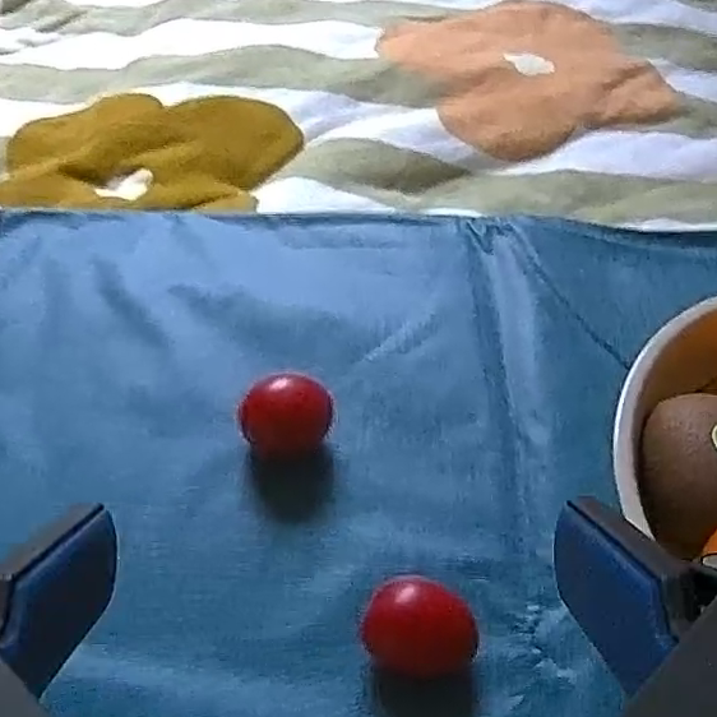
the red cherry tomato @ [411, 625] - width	4 cm
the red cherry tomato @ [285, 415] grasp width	3 cm
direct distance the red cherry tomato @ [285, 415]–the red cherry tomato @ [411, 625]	9 cm
